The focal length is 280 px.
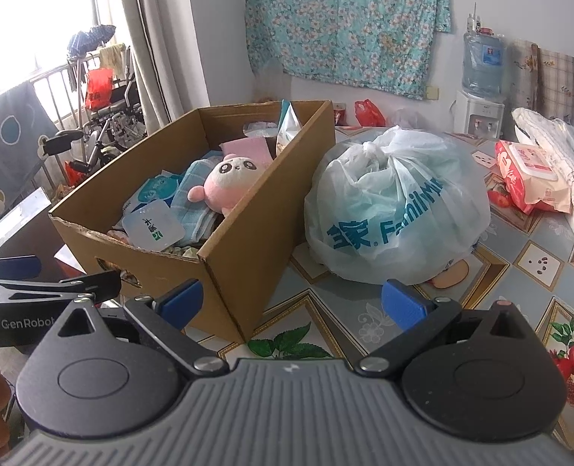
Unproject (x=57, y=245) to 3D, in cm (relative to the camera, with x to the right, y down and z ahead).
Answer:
(-87.3, 6.5, 80.6)

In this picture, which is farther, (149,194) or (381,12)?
(381,12)

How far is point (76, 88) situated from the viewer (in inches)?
65.90

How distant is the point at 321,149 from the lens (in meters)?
0.384

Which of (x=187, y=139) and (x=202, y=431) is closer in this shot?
(x=202, y=431)

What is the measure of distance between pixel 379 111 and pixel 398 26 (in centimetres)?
61.4

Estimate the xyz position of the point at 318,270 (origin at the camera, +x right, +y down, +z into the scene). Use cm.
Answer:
(3.5, 4.3, 31.3)

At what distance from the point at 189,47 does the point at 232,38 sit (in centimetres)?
38.4

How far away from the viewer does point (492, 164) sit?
438 millimetres

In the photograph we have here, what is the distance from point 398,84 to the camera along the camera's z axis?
4.955 feet

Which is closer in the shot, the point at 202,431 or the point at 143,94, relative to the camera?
the point at 202,431

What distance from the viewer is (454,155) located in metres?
0.270

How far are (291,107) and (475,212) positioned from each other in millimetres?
330

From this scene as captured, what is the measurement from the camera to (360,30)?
4.521 ft

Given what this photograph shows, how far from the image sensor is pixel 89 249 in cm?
25.3

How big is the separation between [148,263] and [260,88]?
78.26 inches

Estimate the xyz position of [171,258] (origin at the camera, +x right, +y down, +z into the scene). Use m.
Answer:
(-0.080, 0.019, 0.185)

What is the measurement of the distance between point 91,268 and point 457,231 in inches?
17.17

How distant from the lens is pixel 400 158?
281 millimetres

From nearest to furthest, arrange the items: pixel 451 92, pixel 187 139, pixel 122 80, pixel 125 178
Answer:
1. pixel 125 178
2. pixel 187 139
3. pixel 451 92
4. pixel 122 80

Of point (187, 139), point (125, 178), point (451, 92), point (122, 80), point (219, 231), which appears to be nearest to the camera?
point (219, 231)

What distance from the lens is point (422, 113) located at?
5.255ft

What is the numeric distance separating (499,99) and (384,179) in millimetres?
1603
